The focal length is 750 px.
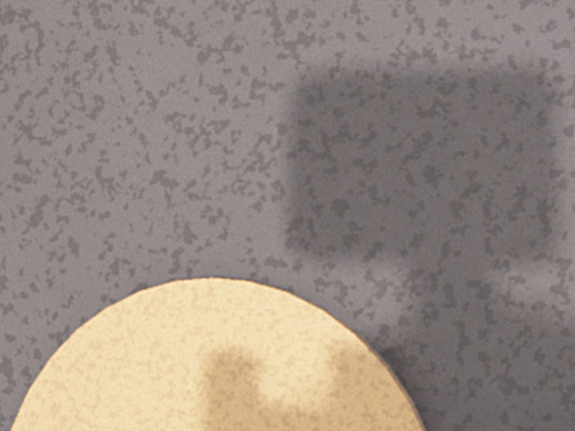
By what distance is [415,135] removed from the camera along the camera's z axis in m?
0.164

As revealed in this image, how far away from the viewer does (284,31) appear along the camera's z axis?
0.175m

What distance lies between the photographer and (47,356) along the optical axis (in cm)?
18.7

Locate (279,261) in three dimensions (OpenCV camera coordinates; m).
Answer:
(-0.002, 0.010, 0.171)

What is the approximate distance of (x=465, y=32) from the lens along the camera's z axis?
162mm

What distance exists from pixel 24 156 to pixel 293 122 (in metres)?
0.070

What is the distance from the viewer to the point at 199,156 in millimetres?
179

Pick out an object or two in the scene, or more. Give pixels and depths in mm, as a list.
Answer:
- coaster [250,385]: 166 mm

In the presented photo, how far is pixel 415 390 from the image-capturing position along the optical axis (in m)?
0.159

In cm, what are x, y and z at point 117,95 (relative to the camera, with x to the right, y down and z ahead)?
(-4.1, -3.0, 18.8)

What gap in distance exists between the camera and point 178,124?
0.596 feet

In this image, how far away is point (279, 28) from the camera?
0.577ft
